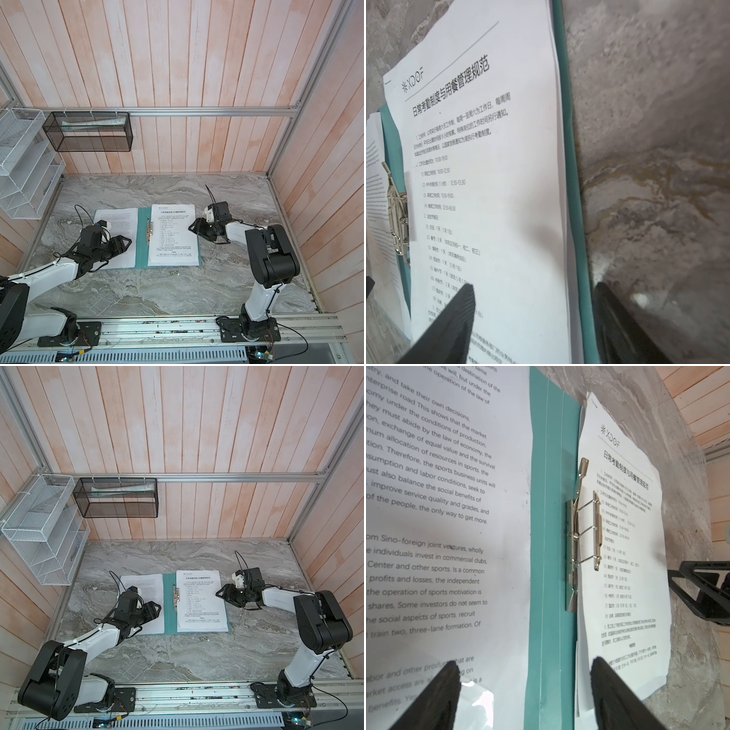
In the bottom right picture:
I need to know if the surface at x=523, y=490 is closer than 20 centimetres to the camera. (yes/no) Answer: yes
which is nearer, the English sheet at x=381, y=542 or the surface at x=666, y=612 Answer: English sheet at x=381, y=542
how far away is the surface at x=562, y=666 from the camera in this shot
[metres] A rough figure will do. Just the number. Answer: 0.17
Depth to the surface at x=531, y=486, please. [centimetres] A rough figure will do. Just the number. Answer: 17
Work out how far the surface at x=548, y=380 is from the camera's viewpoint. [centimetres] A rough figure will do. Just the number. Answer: 20
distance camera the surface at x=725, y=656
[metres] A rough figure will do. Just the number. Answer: 0.63
